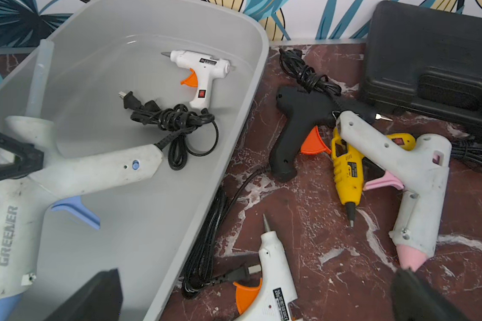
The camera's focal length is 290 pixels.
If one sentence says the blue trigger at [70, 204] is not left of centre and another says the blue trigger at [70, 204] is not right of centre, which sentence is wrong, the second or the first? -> the first
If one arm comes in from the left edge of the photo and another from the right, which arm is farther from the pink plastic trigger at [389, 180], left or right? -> left
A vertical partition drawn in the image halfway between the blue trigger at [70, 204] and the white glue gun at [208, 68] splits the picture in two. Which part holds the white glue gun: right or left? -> right
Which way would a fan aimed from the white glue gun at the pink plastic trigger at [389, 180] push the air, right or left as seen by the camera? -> right
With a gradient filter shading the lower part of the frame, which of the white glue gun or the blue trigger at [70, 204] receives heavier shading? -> the blue trigger
